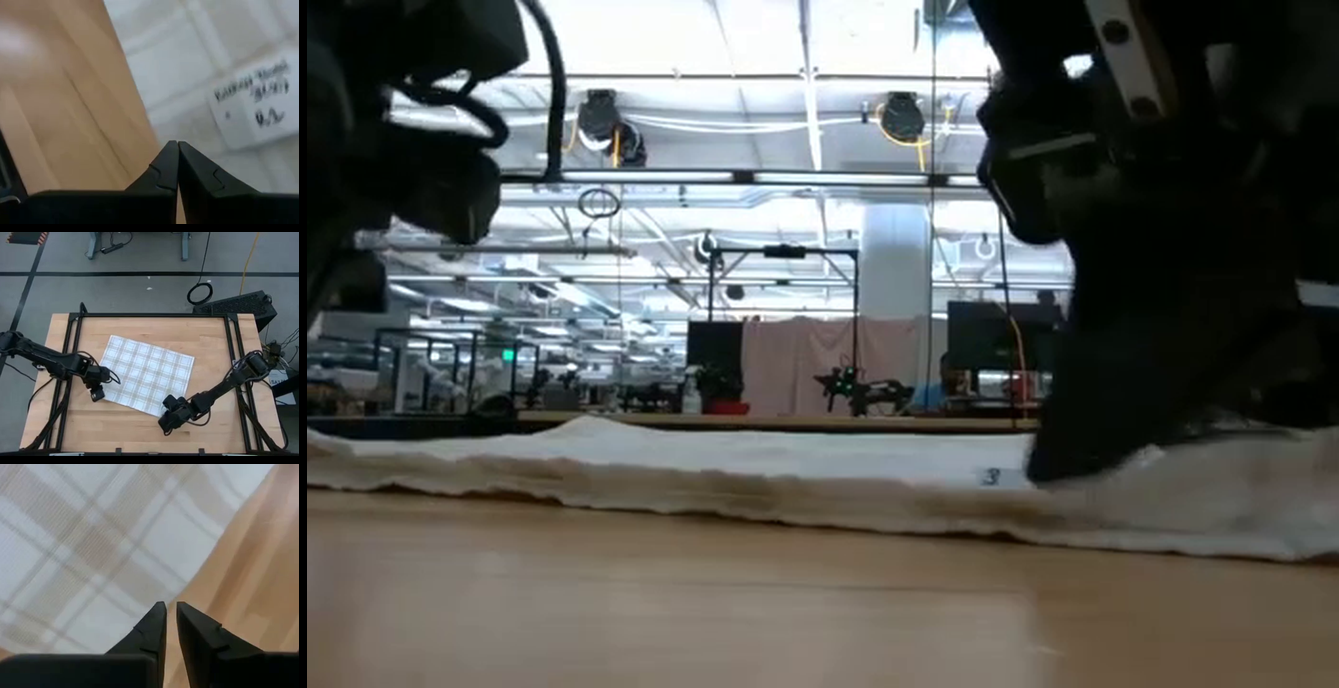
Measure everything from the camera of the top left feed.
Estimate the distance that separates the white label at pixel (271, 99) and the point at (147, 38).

83 millimetres.

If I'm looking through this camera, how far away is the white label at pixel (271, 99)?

94 millimetres.

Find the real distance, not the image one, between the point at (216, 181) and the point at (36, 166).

184 millimetres.

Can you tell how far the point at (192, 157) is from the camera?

82 millimetres.

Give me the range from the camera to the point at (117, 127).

145 millimetres.

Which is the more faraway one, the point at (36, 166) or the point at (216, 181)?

The point at (36, 166).

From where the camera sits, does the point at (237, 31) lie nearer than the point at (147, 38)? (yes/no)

Yes.

